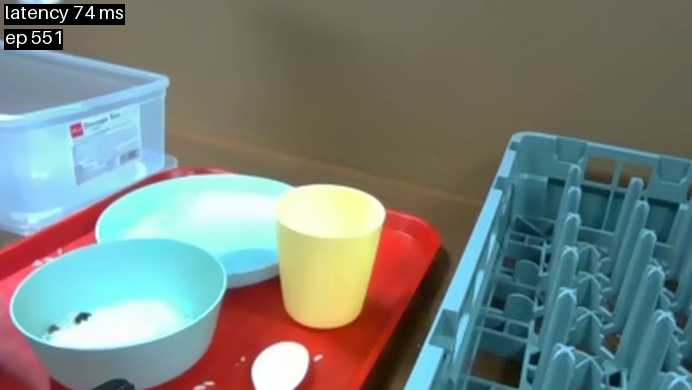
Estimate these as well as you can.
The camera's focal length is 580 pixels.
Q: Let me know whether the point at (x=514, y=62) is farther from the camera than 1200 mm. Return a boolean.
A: False
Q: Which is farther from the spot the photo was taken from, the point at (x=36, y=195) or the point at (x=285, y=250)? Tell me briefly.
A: the point at (x=36, y=195)
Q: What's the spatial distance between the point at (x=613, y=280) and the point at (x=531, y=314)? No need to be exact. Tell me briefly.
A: About 102 mm, straight-line.
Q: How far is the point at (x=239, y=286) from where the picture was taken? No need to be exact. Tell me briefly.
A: About 440 mm.
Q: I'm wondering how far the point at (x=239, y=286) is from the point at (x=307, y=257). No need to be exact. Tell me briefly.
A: About 90 mm, straight-line.
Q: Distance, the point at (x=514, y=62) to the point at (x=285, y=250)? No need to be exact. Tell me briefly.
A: Approximately 328 mm.
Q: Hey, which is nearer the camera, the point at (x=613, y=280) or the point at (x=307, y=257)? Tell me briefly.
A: The point at (x=307, y=257) is nearer the lens.
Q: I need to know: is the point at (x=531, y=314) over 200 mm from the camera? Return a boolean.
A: True
